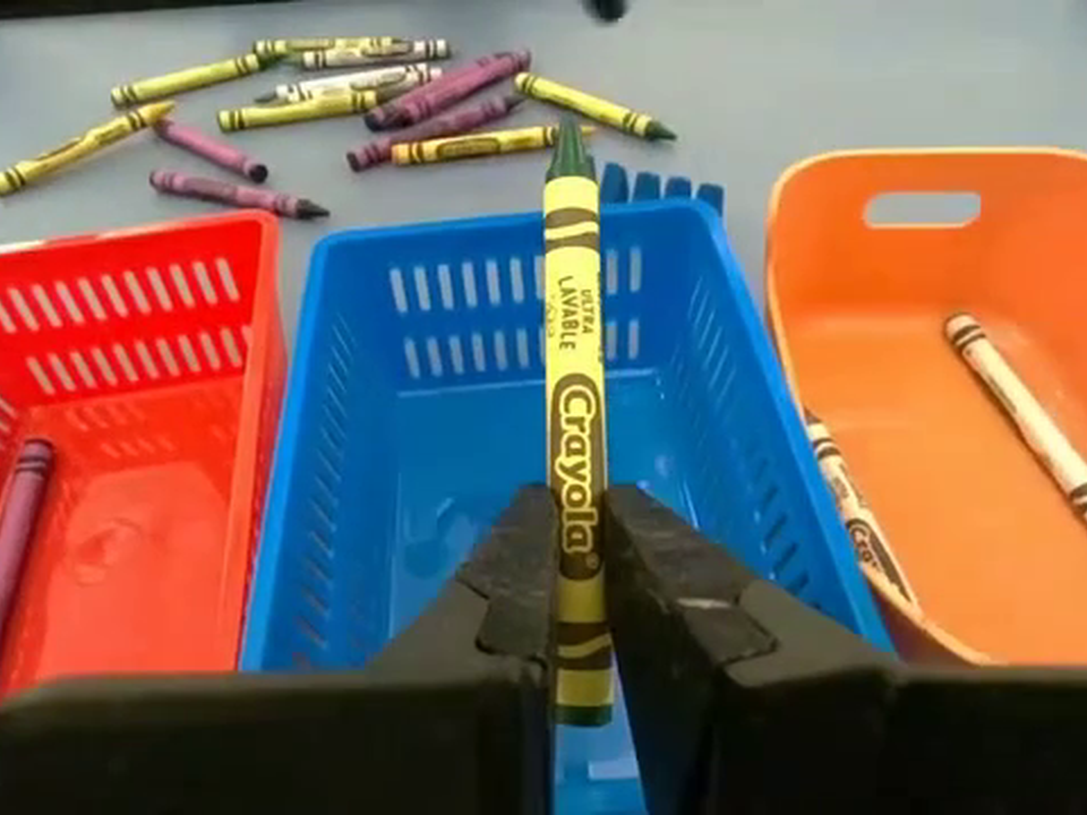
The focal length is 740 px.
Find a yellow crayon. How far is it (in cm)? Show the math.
Position in the image: (569, 361)
Opposite edges: (570, 120), (583, 725)
Apparent size = √((583 - 570)² + (725 - 120)²) = 605 px
Actual size ≈ 9.3 cm
Distance from the camera = focal length × actual size / apparent size = 740 × 9.3 / 605 = 11.4 cm
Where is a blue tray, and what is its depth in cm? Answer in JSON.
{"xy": [463, 340], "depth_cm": 23.0}
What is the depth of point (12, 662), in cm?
18.9
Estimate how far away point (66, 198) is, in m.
0.334
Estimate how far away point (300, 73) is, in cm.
39.7
